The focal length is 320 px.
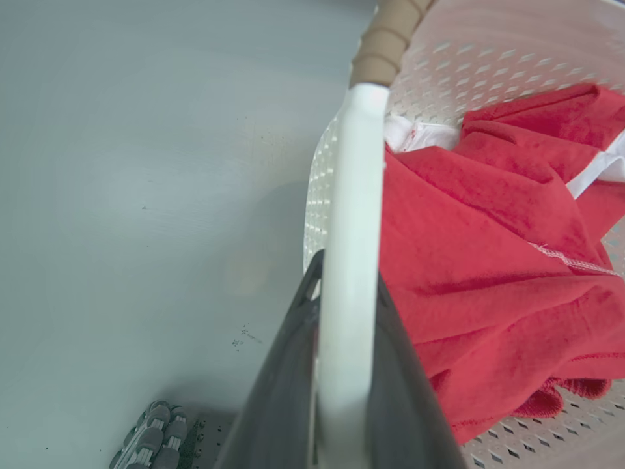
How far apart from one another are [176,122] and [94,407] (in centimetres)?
34.5

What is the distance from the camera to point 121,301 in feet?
1.227

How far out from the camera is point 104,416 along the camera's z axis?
1.249 ft

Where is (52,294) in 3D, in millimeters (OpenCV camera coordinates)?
(-280, 65, 356)

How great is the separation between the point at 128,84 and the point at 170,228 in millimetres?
161

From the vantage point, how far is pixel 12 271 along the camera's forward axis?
13.59 inches

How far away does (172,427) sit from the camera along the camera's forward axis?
33.9 centimetres

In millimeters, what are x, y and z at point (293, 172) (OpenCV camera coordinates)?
(-23, -80, 419)

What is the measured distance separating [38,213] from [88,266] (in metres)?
0.072

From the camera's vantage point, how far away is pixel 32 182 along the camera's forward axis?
1.128 feet

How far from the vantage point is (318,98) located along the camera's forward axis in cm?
41.7

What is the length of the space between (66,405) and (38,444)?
59mm

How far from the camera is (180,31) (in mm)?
373

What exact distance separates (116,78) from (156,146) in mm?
79

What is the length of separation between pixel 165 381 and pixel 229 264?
16.2cm

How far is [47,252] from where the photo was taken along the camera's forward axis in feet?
1.155

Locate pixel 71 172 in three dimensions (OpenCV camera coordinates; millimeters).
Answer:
(-251, -65, 352)

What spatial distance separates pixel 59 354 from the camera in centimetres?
36.2
